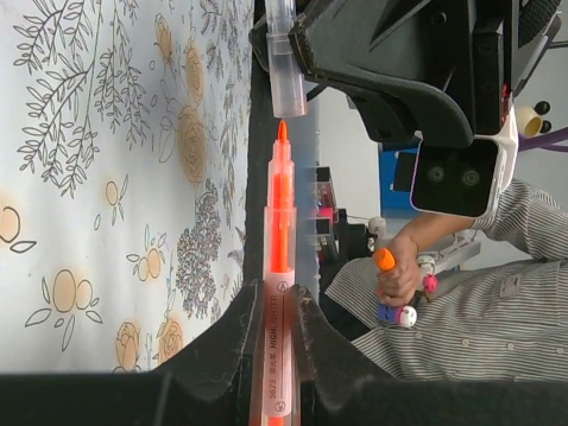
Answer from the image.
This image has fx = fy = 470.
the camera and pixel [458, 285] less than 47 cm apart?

no

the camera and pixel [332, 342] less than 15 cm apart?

yes

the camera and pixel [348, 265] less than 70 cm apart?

no

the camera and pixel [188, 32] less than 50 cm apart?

yes

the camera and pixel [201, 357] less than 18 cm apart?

yes

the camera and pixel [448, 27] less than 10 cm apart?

no

